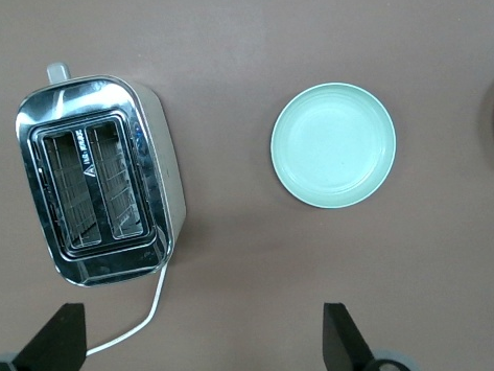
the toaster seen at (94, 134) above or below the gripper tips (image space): above
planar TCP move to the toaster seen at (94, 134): 154 mm left, 64 mm up
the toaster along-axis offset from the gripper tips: 326 mm
